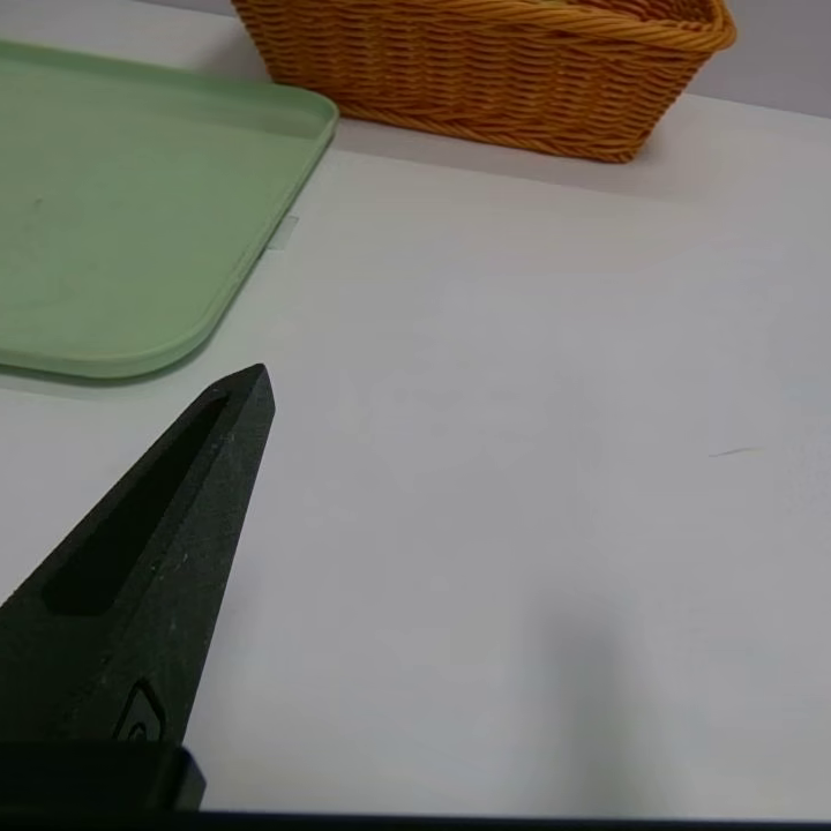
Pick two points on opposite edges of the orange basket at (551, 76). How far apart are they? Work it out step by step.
Physical size ~ 23.9 cm
Edge pixels: (276, 80), (688, 80)
Apparent size = 688 - 276 = 412 px
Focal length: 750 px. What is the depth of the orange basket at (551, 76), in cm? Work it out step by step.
Depth = focal length * physical size / apparent size = 750 * 23.9 / 412 = 43.5 cm
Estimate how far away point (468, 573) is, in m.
0.217
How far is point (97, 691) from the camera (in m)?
0.065
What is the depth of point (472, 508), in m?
0.236
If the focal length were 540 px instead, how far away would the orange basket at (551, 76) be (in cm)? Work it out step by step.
Depth = focal length * physical size / apparent size = 540 * 23.9 / 412 = 31.3 cm
